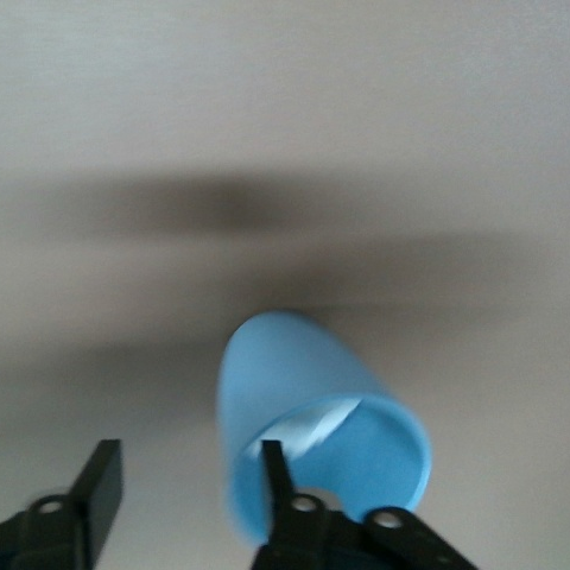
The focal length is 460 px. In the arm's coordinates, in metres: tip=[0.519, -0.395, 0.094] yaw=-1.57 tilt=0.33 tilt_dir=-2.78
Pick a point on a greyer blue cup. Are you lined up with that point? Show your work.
Greyer blue cup: at (295, 388)
Going straight down, the gripper lands at: (178, 331)
Offset right in the picture: about 0.041 m
Offset up in the picture: about 0.019 m (measured in the arm's xy plane; from this camera angle, the point appears below the landing spot)
Picture right, in the arm's axes = (cos(yaw), sin(yaw)) = (cos(-1.57), sin(-1.57)) = (0.001, -1.000)
Picture up, in the arm's axes = (-sin(yaw), cos(yaw)) = (1.000, 0.001)
Move = offset right * picture right + offset up * picture up = 0.041 * (0.001, -1.000) + 0.019 * (1.000, 0.001) = (0.019, -0.041) m
New position = tip + move = (0.519, -0.395) + (0.019, -0.041) = (0.538, -0.436) m
Length of the move = sqrt(0.019^2 + (-0.041)^2) = 0.045 m
Lined up (within 0.02 m)? 0.045 >= 0.02, so no
